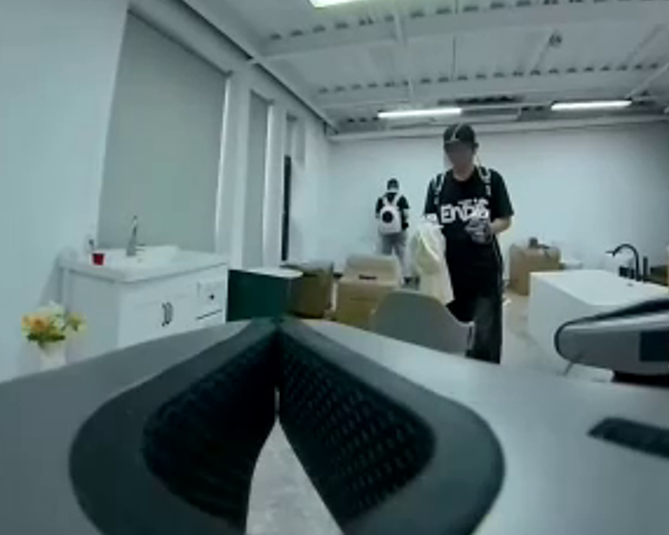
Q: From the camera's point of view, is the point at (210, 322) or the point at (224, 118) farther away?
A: point at (224, 118)
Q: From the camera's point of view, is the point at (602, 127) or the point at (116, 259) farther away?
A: point at (602, 127)
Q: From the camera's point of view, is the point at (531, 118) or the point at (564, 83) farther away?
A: point at (531, 118)
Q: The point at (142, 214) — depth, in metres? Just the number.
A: 2.31
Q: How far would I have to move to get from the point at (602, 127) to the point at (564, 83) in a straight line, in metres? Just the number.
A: 1.36
